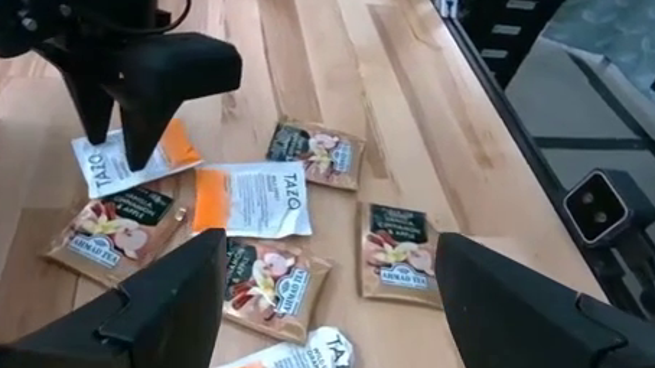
Input: Say how much deeper the spot at pixel [338, 276] sits than the spot at pixel [140, 283]. Tell me briefly.
Output: 24.0 cm.
Input: What distance is the spot at pixel [67, 106] from the camera at? Tell me briefly.
Output: About 36.0 cm.
Input: What's the depth to the spot at pixel [437, 29]? Tell me briefly.
Output: 56.3 cm from the camera.
Input: At what distance from the camera does the spot at pixel [305, 331] appear? Answer in a sentence.
Output: It's roughly 28.1 cm from the lens.
Input: Looking at this photo, what's the depth of the spot at pixel [144, 188]? Answer in a sentence.
Output: That's 32.2 cm.
Input: Estimate the distance between the camera and the spot at pixel [543, 195]. Tell me briefly.
Output: Depth: 40.8 cm.
Input: How far apart are the spot at pixel [305, 331] and the spot at pixel [338, 276] in real space, point to point? Answer in a sentence.
Output: It comes to 4.7 cm.
